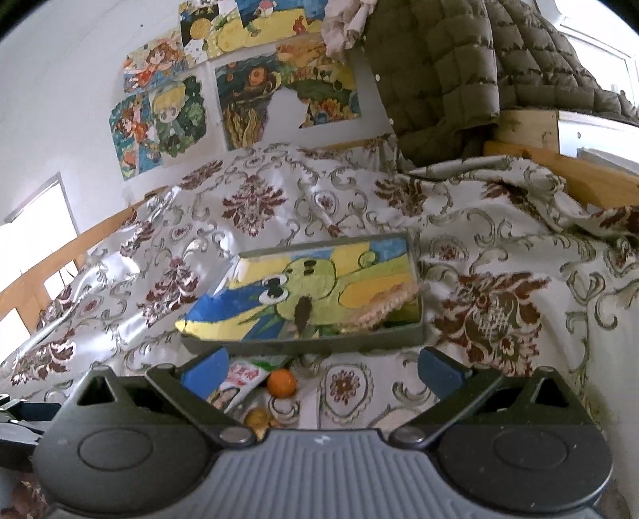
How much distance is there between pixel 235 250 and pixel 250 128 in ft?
2.18

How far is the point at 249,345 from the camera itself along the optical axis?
386 mm

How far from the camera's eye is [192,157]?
1083 mm

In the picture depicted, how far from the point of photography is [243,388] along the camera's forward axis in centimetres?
31.4

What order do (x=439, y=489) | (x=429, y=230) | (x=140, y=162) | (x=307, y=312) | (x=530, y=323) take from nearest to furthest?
(x=439, y=489)
(x=530, y=323)
(x=307, y=312)
(x=429, y=230)
(x=140, y=162)

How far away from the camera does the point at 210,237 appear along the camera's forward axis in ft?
2.16

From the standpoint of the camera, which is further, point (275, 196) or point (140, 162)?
point (140, 162)

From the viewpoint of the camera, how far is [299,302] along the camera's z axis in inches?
18.63

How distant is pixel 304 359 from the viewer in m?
0.38

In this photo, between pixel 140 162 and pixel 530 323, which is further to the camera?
pixel 140 162

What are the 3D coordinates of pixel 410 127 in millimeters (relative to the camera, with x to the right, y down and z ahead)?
(242, -415, 724)

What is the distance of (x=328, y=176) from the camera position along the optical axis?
0.69 m

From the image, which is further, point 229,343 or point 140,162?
point 140,162

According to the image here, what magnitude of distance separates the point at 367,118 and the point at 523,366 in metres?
1.04

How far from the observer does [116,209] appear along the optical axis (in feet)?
3.89

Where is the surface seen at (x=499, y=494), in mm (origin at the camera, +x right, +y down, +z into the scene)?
(30, 37, 33)

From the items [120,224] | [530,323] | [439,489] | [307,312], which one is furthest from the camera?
[120,224]

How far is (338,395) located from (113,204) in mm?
1465

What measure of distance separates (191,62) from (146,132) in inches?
14.39

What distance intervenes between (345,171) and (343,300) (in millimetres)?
391

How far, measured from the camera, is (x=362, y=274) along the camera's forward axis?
1.661 ft

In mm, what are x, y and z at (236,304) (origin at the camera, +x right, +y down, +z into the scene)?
(-158, 50, 520)

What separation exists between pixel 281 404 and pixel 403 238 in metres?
0.37
